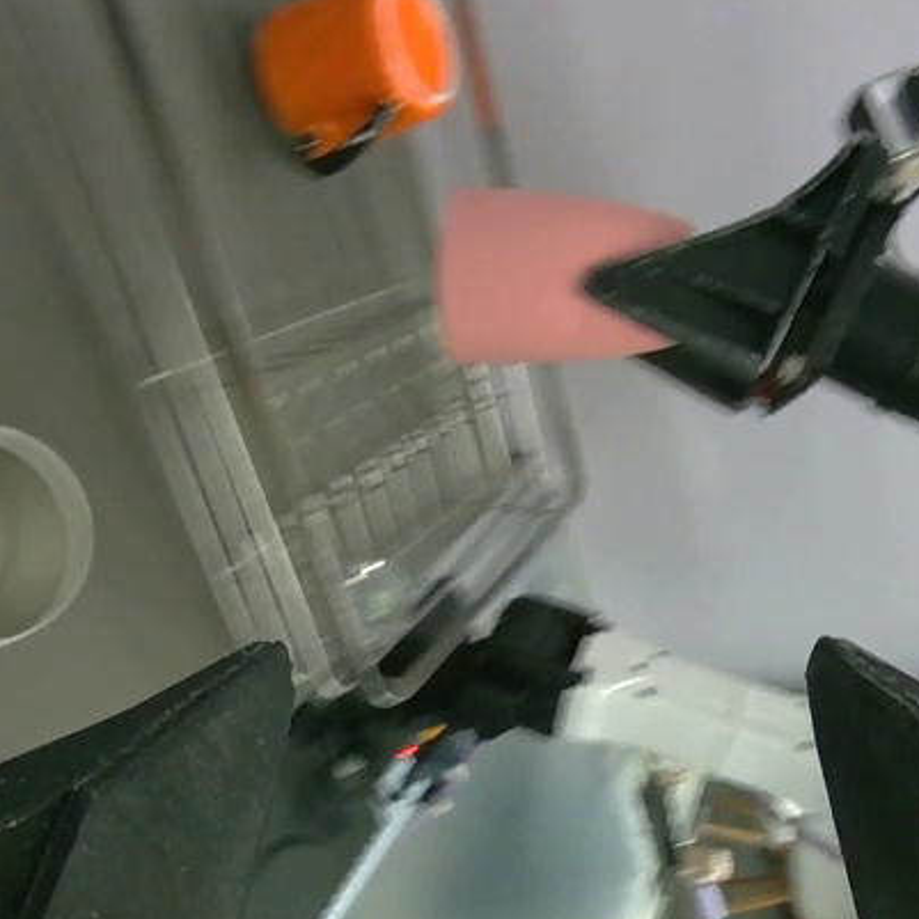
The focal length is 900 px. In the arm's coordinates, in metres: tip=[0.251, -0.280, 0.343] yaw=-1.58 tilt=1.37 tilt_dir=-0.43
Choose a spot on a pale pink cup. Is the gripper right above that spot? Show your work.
Pale pink cup: pixel (516, 255)
Where the gripper would land: left of the picture
Offset right in the picture ≈ 0.149 m
Offset up in the picture ≈ 0.183 m
Picture right, in the arm's axes = (cos(yaw), sin(yaw)) = (cos(-1.58), sin(-1.58)) = (-0.009, -1.000)
Picture up, in the arm's axes = (-sin(yaw), cos(yaw)) = (1.000, -0.009)
Move = offset right · picture right + offset up · picture up = 0.149 · (-0.009, -1.000) + 0.183 · (1.000, -0.009) = (0.182, -0.151) m
New position = tip + move = (0.251, -0.280) + (0.182, -0.151) = (0.433, -0.431) m
Length of the move = √(0.182² + (-0.151)²) = 0.236 m
Lined up (within 0.02 m)? 0.236 ≥ 0.02, so no
